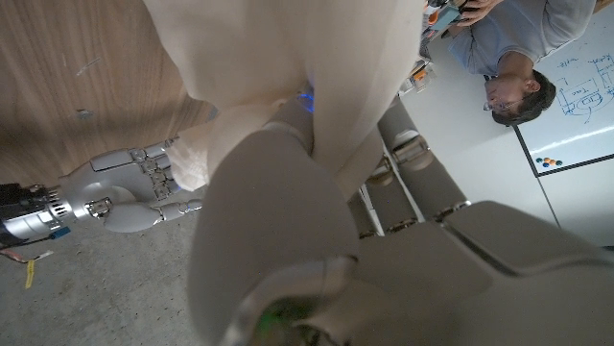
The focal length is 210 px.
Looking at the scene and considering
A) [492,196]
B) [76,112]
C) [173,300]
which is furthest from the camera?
[492,196]

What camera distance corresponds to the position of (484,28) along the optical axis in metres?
1.02

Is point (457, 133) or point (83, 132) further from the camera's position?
point (457, 133)

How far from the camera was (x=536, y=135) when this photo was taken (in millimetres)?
1363

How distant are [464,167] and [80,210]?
2.29 m

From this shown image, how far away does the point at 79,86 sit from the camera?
27.4 cm

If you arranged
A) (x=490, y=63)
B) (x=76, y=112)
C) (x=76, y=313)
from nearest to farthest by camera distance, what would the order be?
(x=76, y=112), (x=76, y=313), (x=490, y=63)

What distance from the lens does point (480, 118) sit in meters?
1.68

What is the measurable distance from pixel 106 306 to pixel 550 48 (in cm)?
182.2

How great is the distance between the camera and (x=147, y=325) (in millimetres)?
660

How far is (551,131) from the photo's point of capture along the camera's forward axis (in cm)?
131.5

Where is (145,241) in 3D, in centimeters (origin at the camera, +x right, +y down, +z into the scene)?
(-54.7, 17.9, 71.4)

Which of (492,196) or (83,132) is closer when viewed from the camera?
(83,132)

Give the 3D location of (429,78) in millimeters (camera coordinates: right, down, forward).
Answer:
(1029, -820, 1804)

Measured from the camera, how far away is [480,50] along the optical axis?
3.508ft

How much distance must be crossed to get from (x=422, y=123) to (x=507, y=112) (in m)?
1.00

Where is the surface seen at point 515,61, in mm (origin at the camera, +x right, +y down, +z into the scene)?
(937, -508, 960)

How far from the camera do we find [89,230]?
63.6 cm

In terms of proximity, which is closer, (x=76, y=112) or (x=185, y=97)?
(x=76, y=112)

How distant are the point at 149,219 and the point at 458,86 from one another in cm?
215.6

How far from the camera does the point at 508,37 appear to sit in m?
0.96

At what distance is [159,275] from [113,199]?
0.54m

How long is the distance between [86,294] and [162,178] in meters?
0.55
